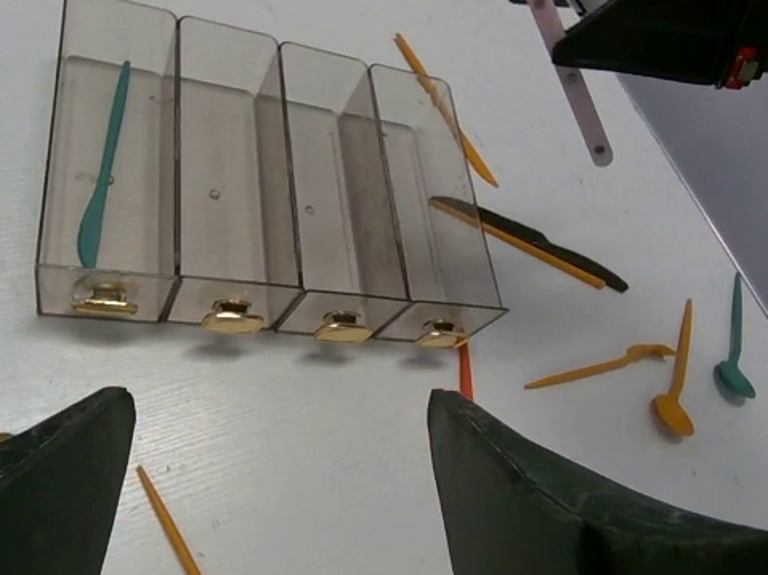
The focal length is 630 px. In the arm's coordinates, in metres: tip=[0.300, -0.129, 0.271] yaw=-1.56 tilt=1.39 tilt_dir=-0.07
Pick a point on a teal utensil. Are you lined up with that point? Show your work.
Teal utensil: at (90, 234)
Going straight down, the gripper lands at: (128, 558)
Error right in the image ≈ -0.055 m
Error up in the image ≈ 0.206 m
Image right, in the arm's axes = (cos(yaw), sin(yaw)) = (cos(-1.56), sin(-1.56)) = (0.011, -1.000)
Image up, in the arm's axes = (-sin(yaw), cos(yaw)) = (1.000, 0.011)
Move = error right * image right + error up * image up = -0.055 * (0.011, -1.000) + 0.206 * (1.000, 0.011) = (0.205, 0.057) m
New position = tip + move = (0.300, -0.129) + (0.205, 0.057) = (0.505, -0.072) m
Length of the move = sqrt(0.205^2 + 0.057^2) = 0.213 m
Lined up (within 0.02 m)? 0.213 >= 0.02, so no
